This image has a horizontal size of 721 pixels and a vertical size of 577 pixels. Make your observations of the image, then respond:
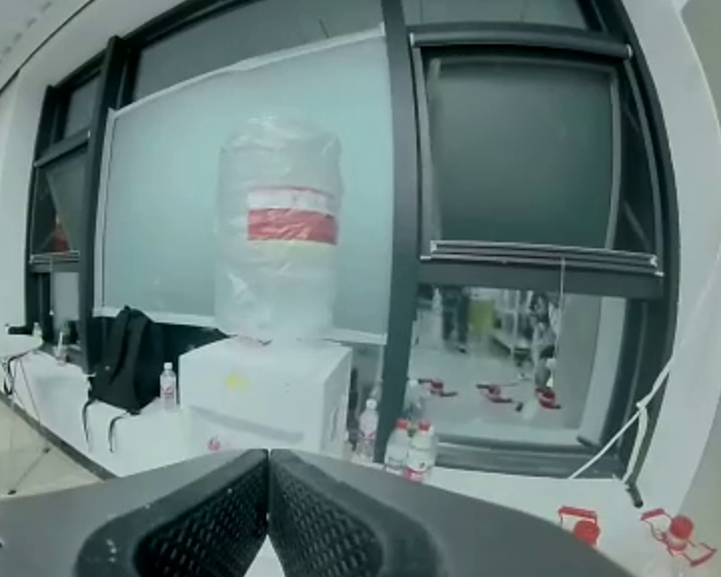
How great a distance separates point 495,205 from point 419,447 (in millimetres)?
793

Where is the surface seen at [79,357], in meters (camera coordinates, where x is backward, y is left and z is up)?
(-1.340, 1.731, -0.439)

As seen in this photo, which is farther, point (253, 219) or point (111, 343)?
point (111, 343)

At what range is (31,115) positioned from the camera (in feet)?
4.32

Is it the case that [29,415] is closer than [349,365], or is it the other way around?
[349,365]

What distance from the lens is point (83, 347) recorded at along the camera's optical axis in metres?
1.26

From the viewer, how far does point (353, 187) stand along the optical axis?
1.11m

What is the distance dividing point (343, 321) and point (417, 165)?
23.29 inches

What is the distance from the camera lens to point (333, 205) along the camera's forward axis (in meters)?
0.60

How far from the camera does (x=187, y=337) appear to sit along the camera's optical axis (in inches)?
50.03

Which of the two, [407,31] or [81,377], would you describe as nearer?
[407,31]

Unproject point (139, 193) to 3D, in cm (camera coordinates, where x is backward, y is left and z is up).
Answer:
(-129.2, 114.1, 53.5)

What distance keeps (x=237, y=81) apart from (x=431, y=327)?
1.37 m

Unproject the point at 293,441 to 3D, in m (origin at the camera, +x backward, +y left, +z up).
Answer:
(-0.504, 0.110, -0.279)

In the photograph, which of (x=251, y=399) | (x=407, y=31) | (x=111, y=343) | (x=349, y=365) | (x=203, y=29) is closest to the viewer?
(x=251, y=399)

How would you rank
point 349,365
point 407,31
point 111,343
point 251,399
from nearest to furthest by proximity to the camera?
point 251,399 < point 349,365 < point 407,31 < point 111,343

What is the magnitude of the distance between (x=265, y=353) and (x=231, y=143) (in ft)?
1.35

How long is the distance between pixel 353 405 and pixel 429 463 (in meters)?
0.33

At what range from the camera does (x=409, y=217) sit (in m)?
1.00

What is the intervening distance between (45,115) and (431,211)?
297.7 cm

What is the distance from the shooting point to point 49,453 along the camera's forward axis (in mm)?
922

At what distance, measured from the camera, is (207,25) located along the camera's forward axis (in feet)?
4.19

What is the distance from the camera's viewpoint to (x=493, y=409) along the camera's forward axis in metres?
1.17
